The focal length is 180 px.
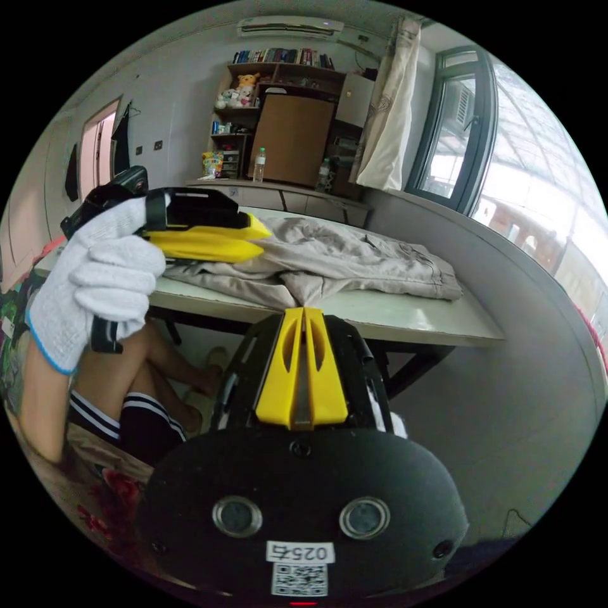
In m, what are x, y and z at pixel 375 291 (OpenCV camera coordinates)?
(0.119, -0.034, 0.291)

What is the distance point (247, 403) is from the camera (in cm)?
6.2

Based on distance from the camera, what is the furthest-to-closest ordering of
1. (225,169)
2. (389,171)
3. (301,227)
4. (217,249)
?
(225,169) > (389,171) > (301,227) > (217,249)

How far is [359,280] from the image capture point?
26.2cm

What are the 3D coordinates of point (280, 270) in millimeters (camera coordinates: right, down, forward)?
(-35, -54, 233)

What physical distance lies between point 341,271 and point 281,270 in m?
0.09

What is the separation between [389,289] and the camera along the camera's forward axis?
0.29m

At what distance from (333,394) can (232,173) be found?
77.81 inches

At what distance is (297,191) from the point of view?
1.16m

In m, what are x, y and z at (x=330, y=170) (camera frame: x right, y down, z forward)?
(0.208, -1.195, 1.245)

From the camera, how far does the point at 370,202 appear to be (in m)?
1.30

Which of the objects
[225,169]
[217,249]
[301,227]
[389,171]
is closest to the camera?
[217,249]

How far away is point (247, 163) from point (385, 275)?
1.71 meters

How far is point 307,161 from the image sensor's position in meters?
1.16

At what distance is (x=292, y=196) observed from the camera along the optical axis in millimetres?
1183

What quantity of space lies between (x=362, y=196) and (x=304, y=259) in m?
1.60

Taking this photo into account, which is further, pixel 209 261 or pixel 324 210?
pixel 324 210

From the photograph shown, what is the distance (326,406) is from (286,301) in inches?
6.30

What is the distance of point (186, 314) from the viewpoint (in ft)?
0.71

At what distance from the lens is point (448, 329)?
0.26 m

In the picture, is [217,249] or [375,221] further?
[375,221]

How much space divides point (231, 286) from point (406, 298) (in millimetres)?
293

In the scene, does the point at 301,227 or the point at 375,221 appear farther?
the point at 375,221
